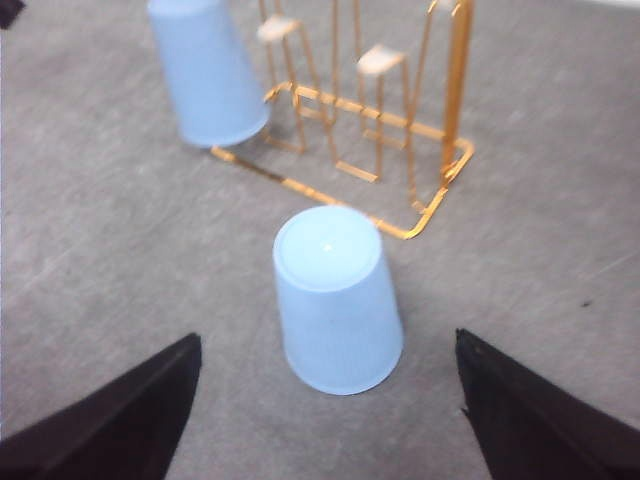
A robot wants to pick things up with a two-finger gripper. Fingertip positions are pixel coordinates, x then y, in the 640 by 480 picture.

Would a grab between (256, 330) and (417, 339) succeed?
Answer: No

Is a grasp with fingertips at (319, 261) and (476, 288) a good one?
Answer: No

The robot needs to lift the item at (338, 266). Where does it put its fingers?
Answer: [[262, 304], [405, 278]]

